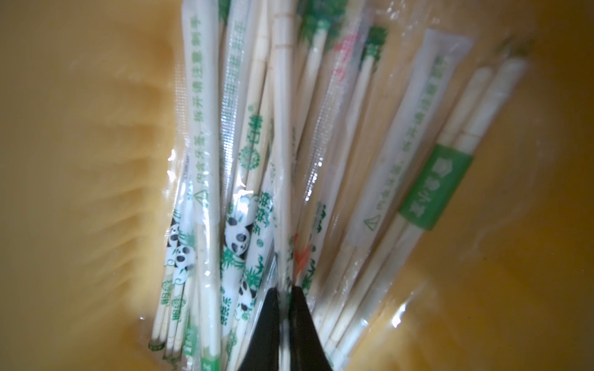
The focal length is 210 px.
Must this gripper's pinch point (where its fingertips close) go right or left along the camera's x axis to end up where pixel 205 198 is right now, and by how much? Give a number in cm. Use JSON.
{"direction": "left", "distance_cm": 3.4}

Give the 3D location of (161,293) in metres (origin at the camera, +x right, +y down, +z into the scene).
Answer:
(-0.074, 0.059, 0.119)

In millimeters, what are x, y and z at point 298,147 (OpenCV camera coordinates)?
(3, -13, 80)

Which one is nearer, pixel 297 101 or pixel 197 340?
pixel 297 101

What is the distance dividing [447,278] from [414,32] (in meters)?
0.08

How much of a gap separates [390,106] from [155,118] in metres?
0.10

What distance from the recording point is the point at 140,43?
0.08 m

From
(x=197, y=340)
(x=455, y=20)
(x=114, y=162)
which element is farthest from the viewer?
(x=197, y=340)

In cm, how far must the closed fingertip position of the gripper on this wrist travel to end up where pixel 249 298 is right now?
1.9

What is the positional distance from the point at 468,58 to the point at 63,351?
19.9 centimetres

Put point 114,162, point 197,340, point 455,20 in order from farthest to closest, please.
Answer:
point 197,340, point 114,162, point 455,20

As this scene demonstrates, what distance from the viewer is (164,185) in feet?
0.33

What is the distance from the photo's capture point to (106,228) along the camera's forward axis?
0.305 feet

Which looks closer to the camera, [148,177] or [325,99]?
[325,99]

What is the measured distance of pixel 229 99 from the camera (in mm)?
75

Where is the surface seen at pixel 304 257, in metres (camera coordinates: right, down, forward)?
(0.006, 0.030, 0.091)

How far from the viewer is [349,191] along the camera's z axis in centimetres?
8.5

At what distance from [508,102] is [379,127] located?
0.04m

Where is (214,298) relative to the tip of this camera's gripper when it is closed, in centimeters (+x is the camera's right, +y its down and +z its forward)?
(-3.6, -0.1, 0.2)

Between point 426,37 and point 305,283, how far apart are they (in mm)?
98

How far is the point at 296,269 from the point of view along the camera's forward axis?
0.09m

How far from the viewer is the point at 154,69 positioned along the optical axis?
0.08 meters

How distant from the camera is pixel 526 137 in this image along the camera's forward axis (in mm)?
66

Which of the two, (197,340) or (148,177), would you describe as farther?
(197,340)

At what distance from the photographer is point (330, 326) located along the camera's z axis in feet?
0.33

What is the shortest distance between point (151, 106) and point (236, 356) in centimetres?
12.2

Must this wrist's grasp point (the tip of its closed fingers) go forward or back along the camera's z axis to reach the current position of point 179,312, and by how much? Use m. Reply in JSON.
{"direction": "forward", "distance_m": 0.026}
